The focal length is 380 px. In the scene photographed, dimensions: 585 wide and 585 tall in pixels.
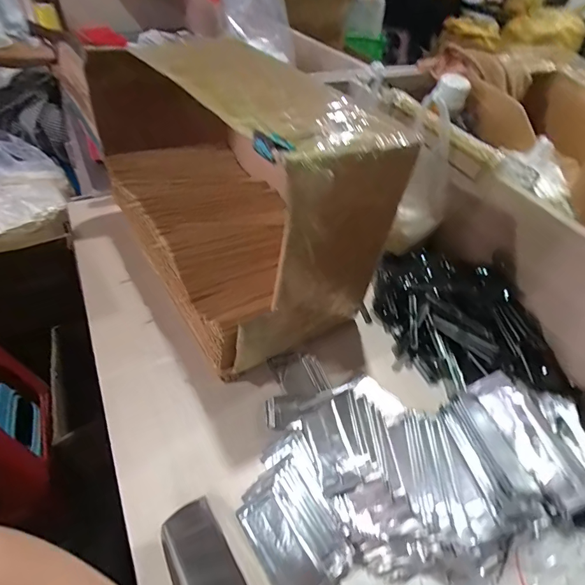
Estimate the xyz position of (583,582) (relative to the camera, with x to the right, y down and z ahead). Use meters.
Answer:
(0.272, 0.271, 0.358)

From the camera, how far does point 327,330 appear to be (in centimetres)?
60.5

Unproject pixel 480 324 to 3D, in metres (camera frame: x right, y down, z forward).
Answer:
(0.278, 0.047, 0.567)

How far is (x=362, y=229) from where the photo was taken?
18.18 inches

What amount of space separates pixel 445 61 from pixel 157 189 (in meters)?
0.766

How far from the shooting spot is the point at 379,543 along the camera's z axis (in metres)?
0.403

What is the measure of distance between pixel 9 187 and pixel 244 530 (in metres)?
0.974

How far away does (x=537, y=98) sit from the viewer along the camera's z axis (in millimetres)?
985

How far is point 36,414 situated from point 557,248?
1.158m

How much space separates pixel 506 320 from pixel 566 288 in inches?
3.63

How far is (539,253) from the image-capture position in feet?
1.840

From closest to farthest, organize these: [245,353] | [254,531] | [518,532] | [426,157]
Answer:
[518,532] < [254,531] < [245,353] < [426,157]

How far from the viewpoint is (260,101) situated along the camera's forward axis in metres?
1.019

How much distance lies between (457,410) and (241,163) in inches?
23.21

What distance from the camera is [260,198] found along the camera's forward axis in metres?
0.692

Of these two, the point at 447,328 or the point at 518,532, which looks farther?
the point at 447,328

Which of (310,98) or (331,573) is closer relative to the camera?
(331,573)

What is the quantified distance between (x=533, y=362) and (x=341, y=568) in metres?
0.411

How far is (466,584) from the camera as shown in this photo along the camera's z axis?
39.3 centimetres

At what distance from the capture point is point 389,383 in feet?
1.870

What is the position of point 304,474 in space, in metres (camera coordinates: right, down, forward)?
(0.015, 0.213, 0.448)

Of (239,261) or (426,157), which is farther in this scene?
(426,157)

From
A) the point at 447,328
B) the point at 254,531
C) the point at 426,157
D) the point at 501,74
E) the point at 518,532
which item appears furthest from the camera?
the point at 501,74
